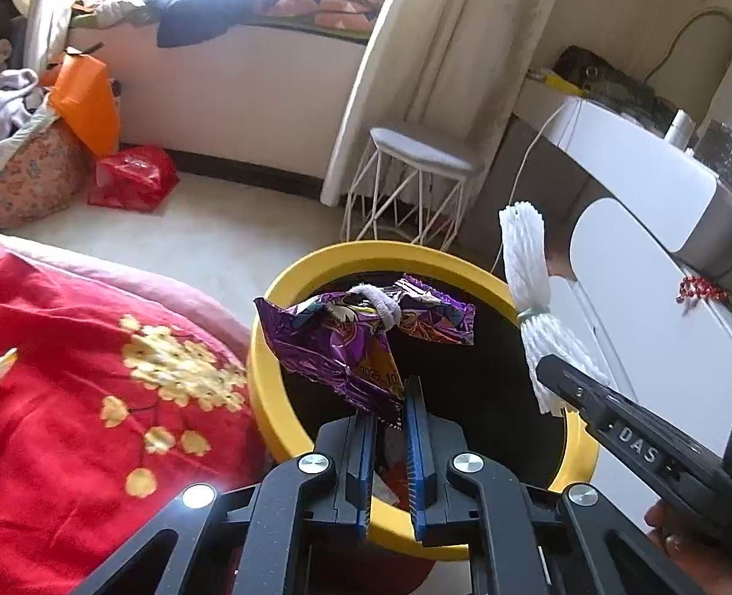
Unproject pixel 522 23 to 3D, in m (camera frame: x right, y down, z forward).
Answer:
(0.481, -0.880, 0.856)

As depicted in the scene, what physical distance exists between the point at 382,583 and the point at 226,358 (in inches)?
12.74

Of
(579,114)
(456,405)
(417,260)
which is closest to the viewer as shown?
(417,260)

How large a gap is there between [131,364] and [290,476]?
167 mm

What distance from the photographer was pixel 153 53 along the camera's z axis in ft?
3.328

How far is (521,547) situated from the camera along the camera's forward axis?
0.164 ft

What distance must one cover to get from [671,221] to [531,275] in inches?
15.38

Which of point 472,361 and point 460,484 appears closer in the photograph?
point 460,484

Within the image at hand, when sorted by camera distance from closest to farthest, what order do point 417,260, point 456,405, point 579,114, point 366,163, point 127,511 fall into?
point 127,511
point 417,260
point 456,405
point 579,114
point 366,163

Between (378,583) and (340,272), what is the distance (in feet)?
1.163

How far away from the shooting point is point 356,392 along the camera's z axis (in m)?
0.106

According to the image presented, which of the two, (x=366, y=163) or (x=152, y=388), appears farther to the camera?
(x=366, y=163)

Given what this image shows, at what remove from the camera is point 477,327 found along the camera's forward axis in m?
0.350

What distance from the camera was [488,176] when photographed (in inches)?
48.38

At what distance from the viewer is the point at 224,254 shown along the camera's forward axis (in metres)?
1.090

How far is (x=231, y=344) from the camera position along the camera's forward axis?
10.73 inches

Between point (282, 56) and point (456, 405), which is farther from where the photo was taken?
point (282, 56)

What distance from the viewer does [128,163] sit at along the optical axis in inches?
43.14

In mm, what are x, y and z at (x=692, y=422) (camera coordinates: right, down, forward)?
(390, 149, 293)

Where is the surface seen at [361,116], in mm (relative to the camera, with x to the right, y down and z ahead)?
(-18, -530, 995)

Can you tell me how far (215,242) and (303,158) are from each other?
484 mm

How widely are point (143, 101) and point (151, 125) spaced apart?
11.7 centimetres

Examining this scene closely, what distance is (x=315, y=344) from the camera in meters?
0.107
